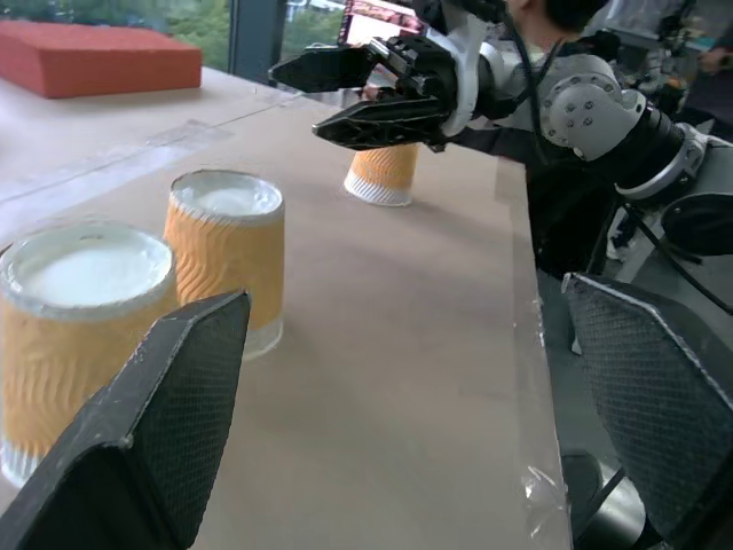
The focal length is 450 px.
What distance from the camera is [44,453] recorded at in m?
0.163

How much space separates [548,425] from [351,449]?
11.7 cm

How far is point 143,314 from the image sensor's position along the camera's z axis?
5.99 inches

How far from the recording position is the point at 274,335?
255mm

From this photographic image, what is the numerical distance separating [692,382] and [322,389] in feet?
0.629

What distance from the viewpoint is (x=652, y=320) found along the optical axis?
0.069 metres

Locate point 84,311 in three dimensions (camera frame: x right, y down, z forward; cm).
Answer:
(-8.8, 1.1, 14.0)

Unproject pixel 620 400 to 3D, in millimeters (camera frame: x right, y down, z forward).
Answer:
(41, 20, 73)

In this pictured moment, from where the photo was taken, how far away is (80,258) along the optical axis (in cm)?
15.6

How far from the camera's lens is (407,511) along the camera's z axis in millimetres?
188

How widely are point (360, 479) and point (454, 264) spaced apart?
9.00 inches

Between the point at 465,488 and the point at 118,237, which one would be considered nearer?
the point at 118,237

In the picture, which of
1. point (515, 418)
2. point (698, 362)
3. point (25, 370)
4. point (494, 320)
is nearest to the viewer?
point (698, 362)

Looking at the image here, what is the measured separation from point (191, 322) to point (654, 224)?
0.369m

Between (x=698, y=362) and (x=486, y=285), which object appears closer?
(x=698, y=362)

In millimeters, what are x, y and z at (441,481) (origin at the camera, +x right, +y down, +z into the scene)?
(34, 93, 204)

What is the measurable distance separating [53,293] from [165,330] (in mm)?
95

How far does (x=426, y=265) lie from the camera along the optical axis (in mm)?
373

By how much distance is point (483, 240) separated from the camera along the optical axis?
44.1 centimetres

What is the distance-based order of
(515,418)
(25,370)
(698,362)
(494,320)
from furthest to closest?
(494,320), (515,418), (25,370), (698,362)

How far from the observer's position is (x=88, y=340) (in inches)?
5.72

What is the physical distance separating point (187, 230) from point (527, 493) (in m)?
0.199

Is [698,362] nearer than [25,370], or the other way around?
[698,362]
